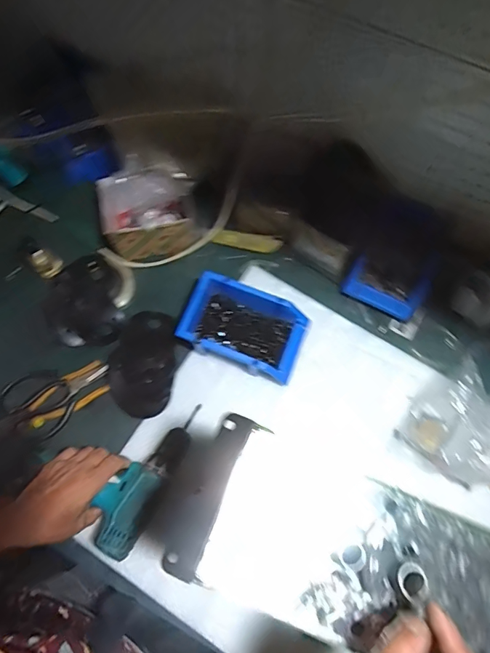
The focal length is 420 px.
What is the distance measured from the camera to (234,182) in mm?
615

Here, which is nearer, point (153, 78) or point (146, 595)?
point (146, 595)

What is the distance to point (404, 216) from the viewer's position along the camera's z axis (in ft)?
2.278

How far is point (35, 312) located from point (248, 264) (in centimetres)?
37.2

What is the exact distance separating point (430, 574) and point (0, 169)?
0.885m

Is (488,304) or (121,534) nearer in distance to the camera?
(121,534)

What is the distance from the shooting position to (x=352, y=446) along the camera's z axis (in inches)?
25.99

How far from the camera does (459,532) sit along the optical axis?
0.401 metres

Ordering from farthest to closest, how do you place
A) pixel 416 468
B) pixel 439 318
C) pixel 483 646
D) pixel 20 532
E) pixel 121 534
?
pixel 439 318 → pixel 416 468 → pixel 121 534 → pixel 20 532 → pixel 483 646

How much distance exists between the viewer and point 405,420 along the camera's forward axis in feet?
2.179

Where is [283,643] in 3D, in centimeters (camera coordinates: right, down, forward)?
(5.1, 42.6, 57.0)

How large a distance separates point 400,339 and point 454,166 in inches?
10.85

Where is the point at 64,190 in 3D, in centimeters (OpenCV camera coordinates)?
(-32.6, -24.5, 76.6)

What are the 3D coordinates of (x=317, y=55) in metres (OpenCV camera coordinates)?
(0.091, -0.341, 0.534)

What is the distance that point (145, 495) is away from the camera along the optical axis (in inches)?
22.81

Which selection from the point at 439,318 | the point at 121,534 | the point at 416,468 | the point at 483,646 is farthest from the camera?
the point at 439,318

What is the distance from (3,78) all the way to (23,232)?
275 mm

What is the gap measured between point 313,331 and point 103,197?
1.349ft

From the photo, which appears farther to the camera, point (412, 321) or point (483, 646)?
point (412, 321)

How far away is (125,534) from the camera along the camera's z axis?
555mm

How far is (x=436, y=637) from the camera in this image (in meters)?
0.310

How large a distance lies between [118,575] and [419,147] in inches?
29.64

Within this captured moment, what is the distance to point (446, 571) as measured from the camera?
0.388 m
